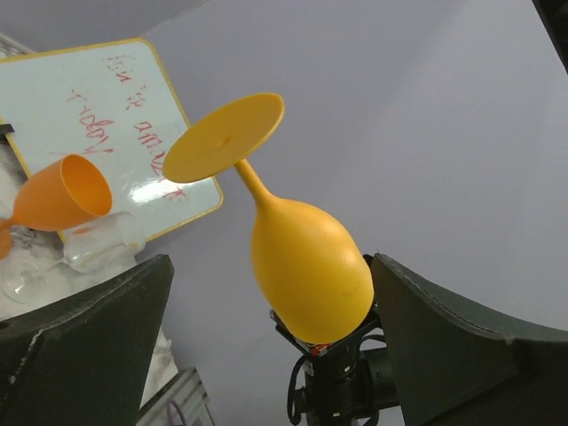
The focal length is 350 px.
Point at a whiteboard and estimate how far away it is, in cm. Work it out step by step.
Position in the image: (101, 102)
Edges: (61, 50), (149, 239)
Size in pixels = sqrt((149 - 61)**2 + (239 - 50)**2) = 208 px
Real size ~ 34.7 cm
Depth = focal length * real size / size in pixels = 350 * 34.7 / 208 = 58.4 cm
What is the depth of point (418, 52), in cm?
69.3
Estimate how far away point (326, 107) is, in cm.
72.9
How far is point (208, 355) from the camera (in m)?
0.786
